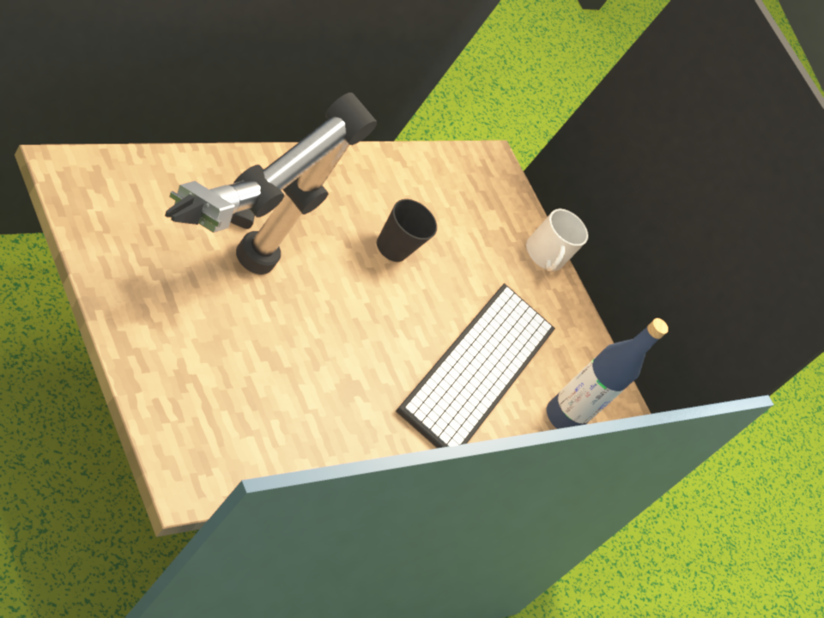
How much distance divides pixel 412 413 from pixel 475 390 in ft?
0.523

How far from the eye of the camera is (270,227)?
2712 mm

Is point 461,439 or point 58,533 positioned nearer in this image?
point 461,439

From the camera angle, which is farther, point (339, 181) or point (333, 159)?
point (339, 181)

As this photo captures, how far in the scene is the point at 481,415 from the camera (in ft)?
9.279

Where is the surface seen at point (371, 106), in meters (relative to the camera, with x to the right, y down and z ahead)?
(-0.088, -0.436, 3.495)

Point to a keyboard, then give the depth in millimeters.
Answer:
(476, 370), 2890 millimeters

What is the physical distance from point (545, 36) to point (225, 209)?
8.425 ft

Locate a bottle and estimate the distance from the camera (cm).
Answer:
[602,379], 282.0 cm

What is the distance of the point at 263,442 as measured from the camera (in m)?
2.577

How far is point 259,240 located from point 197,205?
1.311ft

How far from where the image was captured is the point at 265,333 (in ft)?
8.893

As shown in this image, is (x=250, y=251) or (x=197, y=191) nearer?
(x=197, y=191)

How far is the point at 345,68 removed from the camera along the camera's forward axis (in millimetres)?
3327

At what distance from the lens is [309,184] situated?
8.603 ft

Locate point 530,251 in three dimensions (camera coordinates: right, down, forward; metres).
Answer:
(0.231, -0.112, 3.166)

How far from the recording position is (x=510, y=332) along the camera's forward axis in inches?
117.57

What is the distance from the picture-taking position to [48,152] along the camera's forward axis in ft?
8.862

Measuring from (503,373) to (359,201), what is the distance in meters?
0.423
